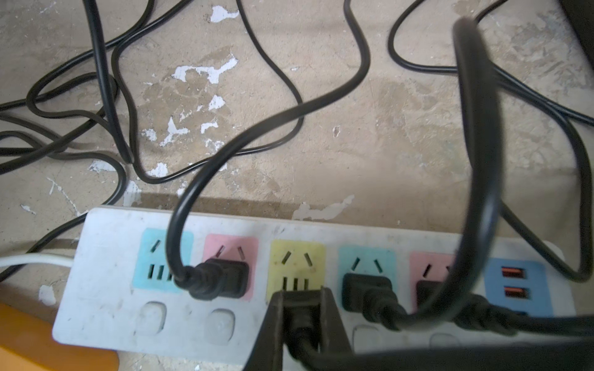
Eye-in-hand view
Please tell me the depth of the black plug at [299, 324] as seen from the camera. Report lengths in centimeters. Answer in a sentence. The estimated depth of the black plug at [299, 324] from the camera is 7.7 centimetres.
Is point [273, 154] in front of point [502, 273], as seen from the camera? Nope
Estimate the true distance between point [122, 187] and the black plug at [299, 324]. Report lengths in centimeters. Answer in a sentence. Taking depth into account, point [122, 187] and the black plug at [299, 324] are 17.7 centimetres apart.
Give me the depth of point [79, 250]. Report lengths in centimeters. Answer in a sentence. The z-distance from the camera to point [79, 250] is 13.3 centimetres.
